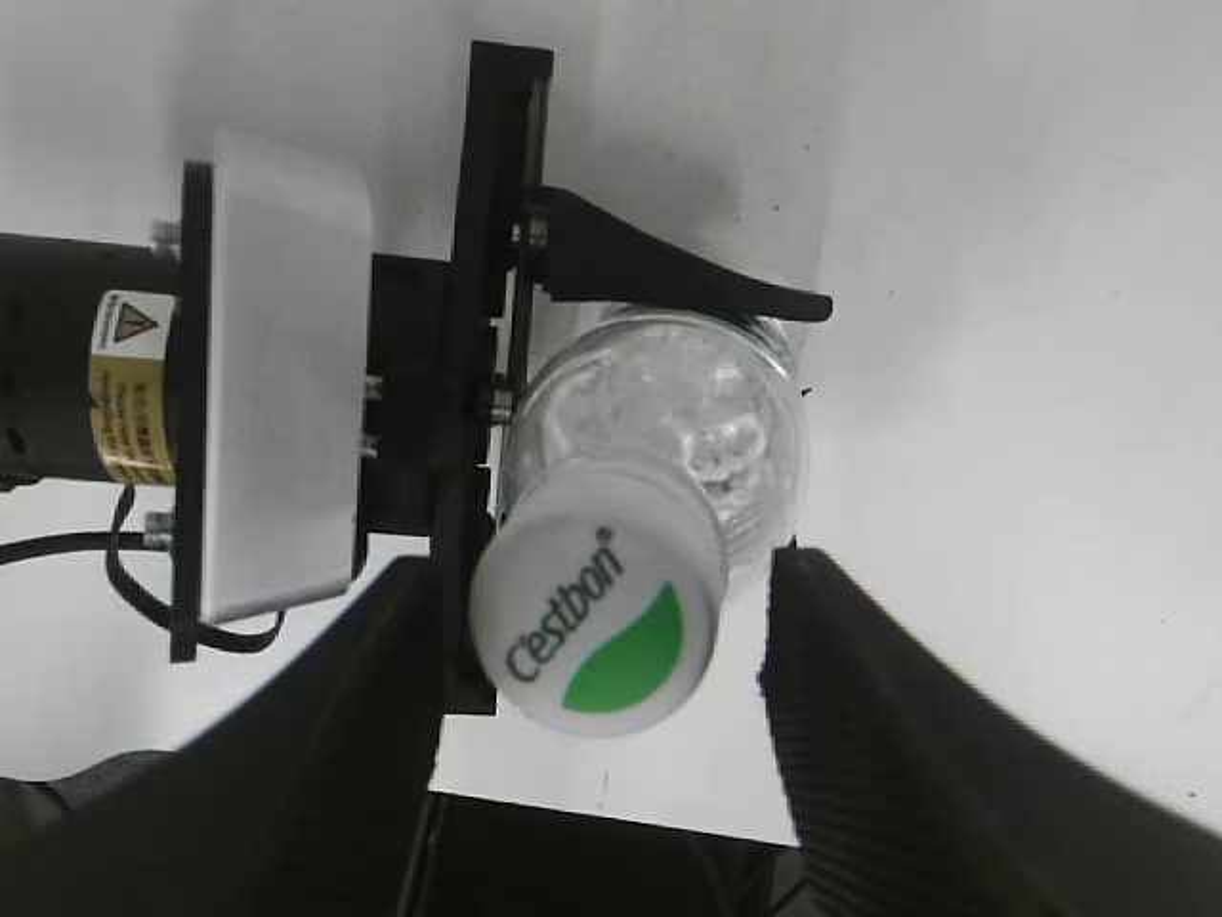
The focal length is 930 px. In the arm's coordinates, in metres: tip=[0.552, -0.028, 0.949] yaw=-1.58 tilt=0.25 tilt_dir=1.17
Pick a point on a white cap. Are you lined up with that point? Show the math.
White cap: pixel (598, 625)
Spot straight below the gripper: (607, 620)
Error right in the picture ≈ 0.000 m
Error up in the picture ≈ 0.002 m
Picture right, in the arm's axes = (cos(yaw), sin(yaw)) = (cos(-1.58), sin(-1.58)) = (-0.009, -1.000)
Picture up, in the arm's axes = (-sin(yaw), cos(yaw)) = (1.000, -0.009)
Move = error right · picture right + error up · picture up = 0.000 · (-0.009, -1.000) + 0.002 · (1.000, -0.009) = (0.002, 0.000) m
Goal = tip + move = (0.552, -0.028) + (0.002, 0.000) = (0.554, -0.028) m
Length of the move = √(0.002² + 0.000²) = 0.002 m
Lined up (within 0.02 m)? 0.002 < 0.02, so yes
